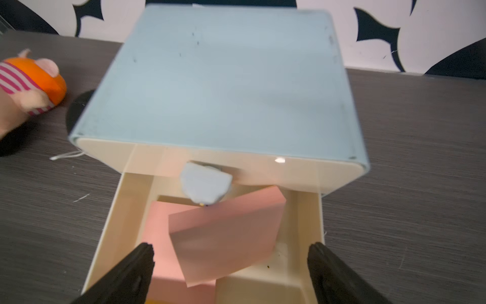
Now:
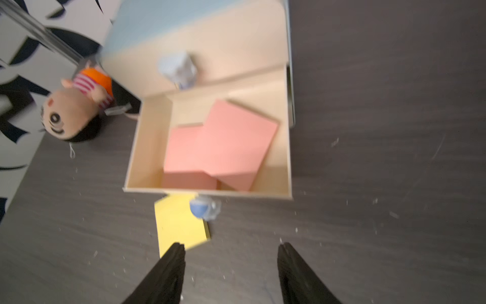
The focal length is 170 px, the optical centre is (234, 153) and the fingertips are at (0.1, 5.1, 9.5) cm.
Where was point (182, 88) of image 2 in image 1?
[206, 205]
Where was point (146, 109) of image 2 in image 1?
[124, 185]
